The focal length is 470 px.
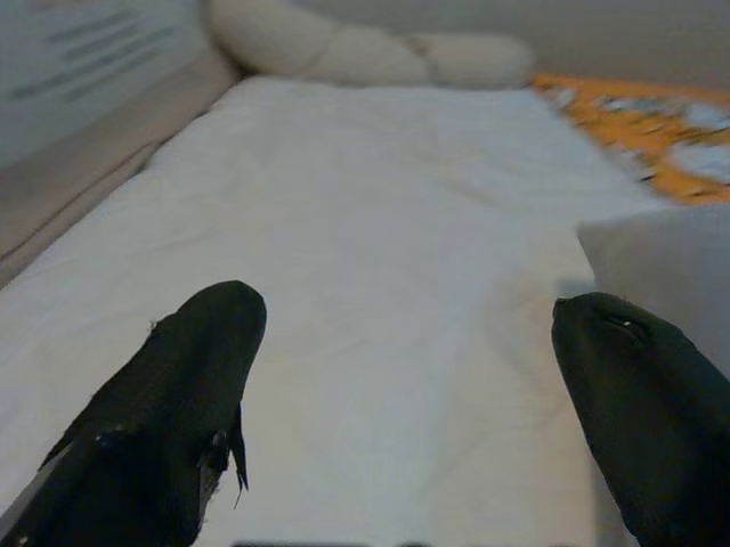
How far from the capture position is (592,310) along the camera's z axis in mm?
87

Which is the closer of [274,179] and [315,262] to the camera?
[315,262]

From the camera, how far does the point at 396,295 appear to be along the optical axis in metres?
0.433

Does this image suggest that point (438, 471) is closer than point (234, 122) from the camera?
Yes

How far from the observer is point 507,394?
34.2 centimetres

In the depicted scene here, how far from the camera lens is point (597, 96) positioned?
100.1cm

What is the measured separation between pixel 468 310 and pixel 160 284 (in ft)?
0.921

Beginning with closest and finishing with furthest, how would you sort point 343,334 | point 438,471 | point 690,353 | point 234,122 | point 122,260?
point 690,353, point 438,471, point 343,334, point 122,260, point 234,122

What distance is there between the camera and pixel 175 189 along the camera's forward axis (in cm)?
58.3

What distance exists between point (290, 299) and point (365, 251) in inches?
4.32

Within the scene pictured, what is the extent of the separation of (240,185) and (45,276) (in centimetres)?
24.9

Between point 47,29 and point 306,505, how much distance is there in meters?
0.588

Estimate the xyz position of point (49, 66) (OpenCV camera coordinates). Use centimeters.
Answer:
(-36.0, -24.1, 52.8)

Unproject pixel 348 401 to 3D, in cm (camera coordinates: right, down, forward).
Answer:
(-1.3, 8.8, 32.9)

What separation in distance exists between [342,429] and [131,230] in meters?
0.338

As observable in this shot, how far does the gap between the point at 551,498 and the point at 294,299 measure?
9.90 inches

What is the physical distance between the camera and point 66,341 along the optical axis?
0.361 meters

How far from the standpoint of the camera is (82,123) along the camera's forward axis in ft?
1.905

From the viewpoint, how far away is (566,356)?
9.5 centimetres

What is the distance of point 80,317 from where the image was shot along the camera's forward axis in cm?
38.4

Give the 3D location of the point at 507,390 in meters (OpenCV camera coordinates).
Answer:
(0.104, 0.084, 0.345)

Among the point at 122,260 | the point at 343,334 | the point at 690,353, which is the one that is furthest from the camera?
the point at 122,260

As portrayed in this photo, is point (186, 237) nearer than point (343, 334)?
No
